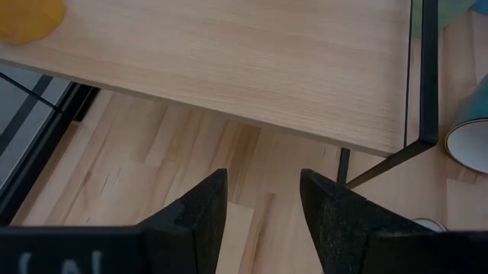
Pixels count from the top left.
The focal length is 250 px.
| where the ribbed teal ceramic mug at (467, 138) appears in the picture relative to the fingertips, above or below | Above. |
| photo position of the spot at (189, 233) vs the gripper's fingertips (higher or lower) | Lower. |
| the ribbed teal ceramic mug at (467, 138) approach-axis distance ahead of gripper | 8 inches. |
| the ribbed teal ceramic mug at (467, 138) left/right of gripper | Right. |
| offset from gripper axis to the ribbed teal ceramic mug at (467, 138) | 10 inches right, then 2 inches down. |
